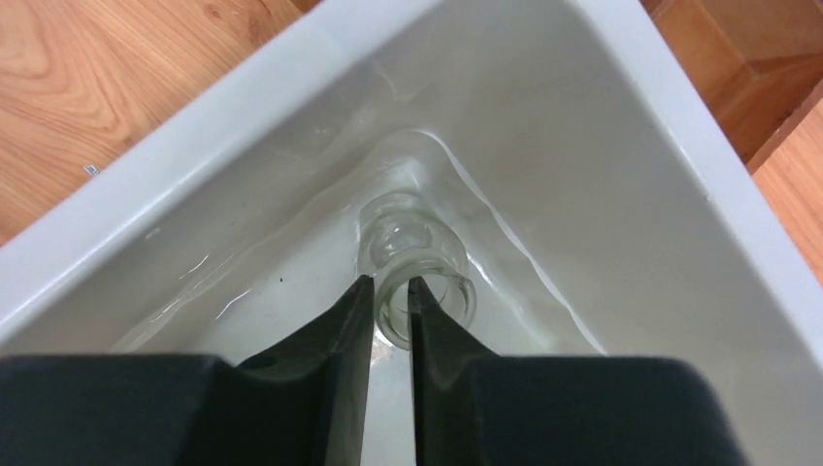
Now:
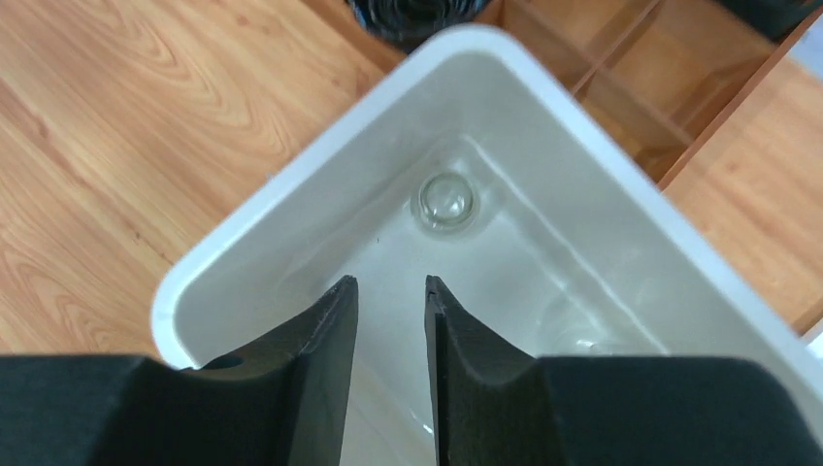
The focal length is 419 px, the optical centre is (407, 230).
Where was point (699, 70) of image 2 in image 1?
[734, 57]
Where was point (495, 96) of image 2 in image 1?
[525, 89]
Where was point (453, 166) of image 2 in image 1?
[403, 169]
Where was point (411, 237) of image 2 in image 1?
[336, 275]
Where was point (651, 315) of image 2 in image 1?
hidden
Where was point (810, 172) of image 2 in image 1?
out of view
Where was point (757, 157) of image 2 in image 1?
[778, 179]
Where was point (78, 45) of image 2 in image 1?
out of view
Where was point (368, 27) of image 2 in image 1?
out of view
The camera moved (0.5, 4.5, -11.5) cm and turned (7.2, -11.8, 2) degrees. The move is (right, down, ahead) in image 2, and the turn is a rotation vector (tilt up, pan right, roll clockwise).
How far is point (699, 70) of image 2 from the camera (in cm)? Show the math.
Match in image 1: (734, 57)
Lens distortion: small
With the camera's turn undone = (734, 57) rotated by (-7.2, 11.8, -2) degrees = (872, 73)
Disparity in x = 872 - 699 = 173 px
Pixels from centre = 872 - 407 = 465 px
Depth = (focal length * move right - pixels from centre * move ahead) / disparity = (419 * 0.5 - 465 * (-11.5)) / 173 = (209.5 - (-5347.5)) / 173 = 5557 / 173 = 32.1 cm
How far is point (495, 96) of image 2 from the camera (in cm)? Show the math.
Match in image 1: (525, 89)
Lens distortion: small
With the camera's turn undone = (525, 89) rotated by (-7.2, 11.8, -2) degrees = (615, 131)
Disparity in x = 615 - 495 = 120 px
Pixels from centre = 615 - 407 = 208 px
Depth = (focal length * move right - pixels from centre * move ahead) / disparity = (419 * 0.5 - 208 * (-11.5)) / 120 = (209.5 - (-2392)) / 120 = 2601.5 / 120 = 21.7 cm
